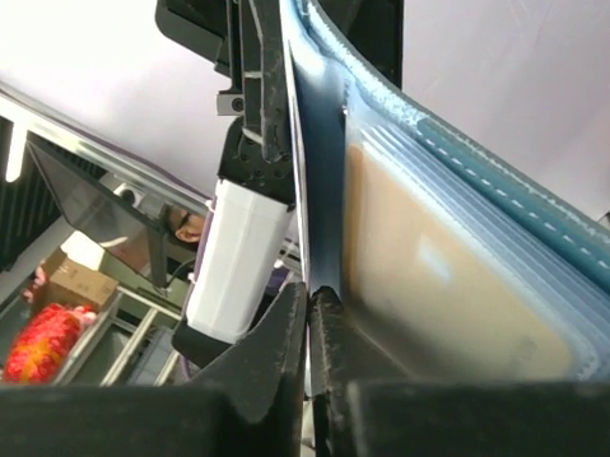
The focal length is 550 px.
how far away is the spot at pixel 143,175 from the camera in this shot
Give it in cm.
78.6 cm
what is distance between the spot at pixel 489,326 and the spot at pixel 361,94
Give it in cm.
4.7 cm
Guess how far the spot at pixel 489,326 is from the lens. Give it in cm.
8.7 cm
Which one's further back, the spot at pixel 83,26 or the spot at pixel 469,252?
the spot at pixel 83,26
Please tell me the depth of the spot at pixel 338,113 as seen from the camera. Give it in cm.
11.4 cm
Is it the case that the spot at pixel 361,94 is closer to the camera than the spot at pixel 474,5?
yes
